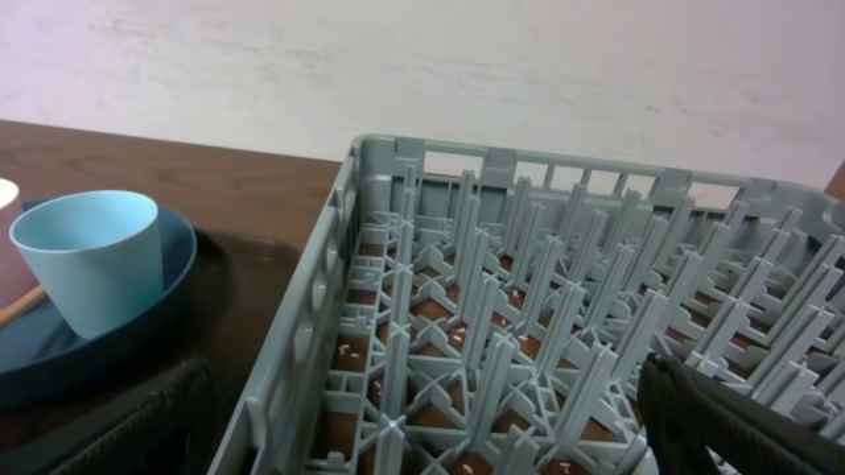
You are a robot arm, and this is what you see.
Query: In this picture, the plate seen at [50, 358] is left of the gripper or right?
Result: Left
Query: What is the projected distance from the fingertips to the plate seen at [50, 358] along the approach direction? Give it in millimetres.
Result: 102 millimetres
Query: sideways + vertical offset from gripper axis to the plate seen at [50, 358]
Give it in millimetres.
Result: 193 millimetres to the left, then 80 millimetres down
